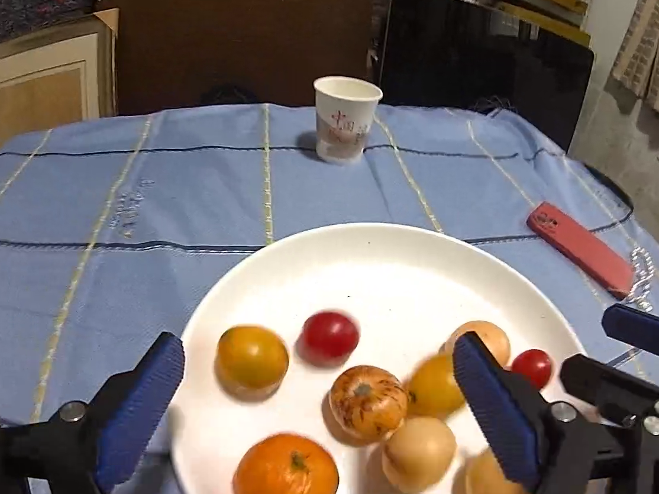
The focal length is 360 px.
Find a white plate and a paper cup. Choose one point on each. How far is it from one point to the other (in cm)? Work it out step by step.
White plate: at (380, 286), depth ≈ 25.7 cm
Paper cup: at (347, 102), depth ≈ 34.0 cm
Gap in the image plane ≈ 17.0 cm
Depth gap = 34.0 - 25.7 = 8.3 cm
Straight-line distance = √(gap in the image plane² + depth gap²) = √(17.0² + 8.3²) = 18.9 cm
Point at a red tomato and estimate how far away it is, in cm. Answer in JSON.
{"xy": [531, 363], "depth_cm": 18.4}
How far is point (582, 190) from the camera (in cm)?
42.2
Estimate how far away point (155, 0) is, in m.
0.859
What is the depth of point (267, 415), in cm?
18.0
